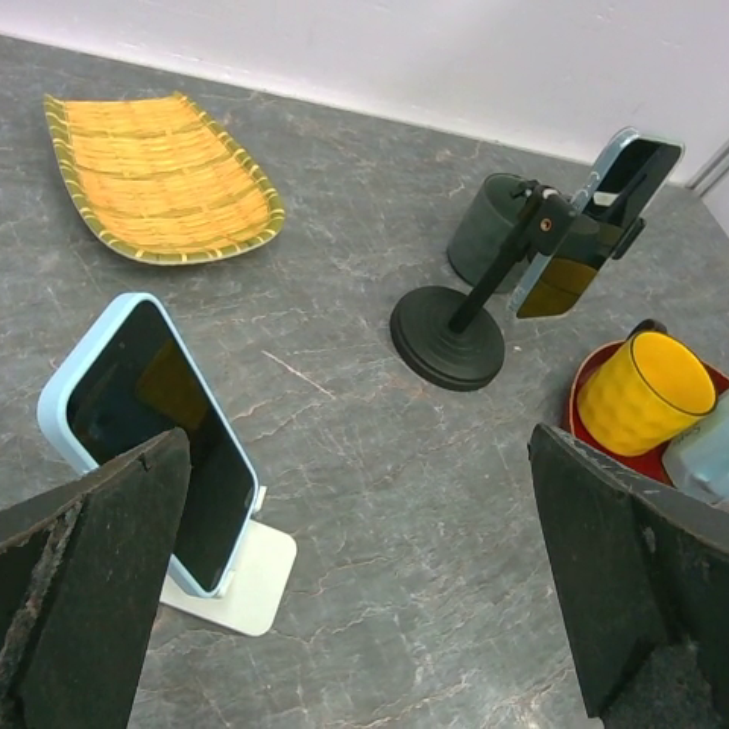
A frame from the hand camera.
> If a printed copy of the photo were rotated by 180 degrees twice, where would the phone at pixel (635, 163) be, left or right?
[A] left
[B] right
[B]
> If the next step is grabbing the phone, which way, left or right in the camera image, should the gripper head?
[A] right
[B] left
[A]
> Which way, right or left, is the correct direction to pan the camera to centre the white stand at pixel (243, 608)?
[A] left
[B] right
[A]
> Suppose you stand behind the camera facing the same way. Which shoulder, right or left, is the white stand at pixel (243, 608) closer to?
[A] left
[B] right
[A]
